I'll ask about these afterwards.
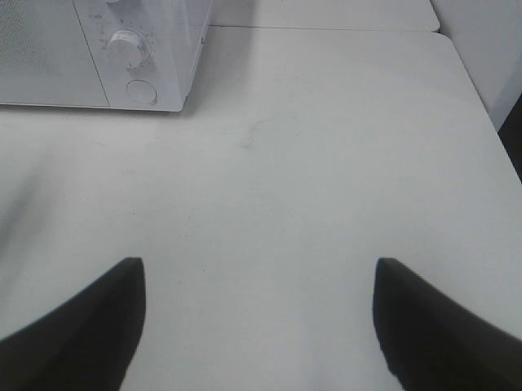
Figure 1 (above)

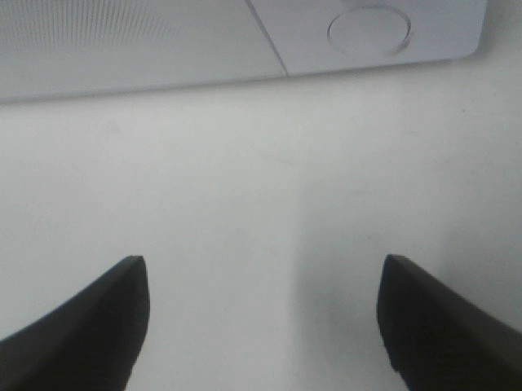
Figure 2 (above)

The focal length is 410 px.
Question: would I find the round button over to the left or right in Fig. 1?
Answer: left

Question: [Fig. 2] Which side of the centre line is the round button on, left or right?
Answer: right

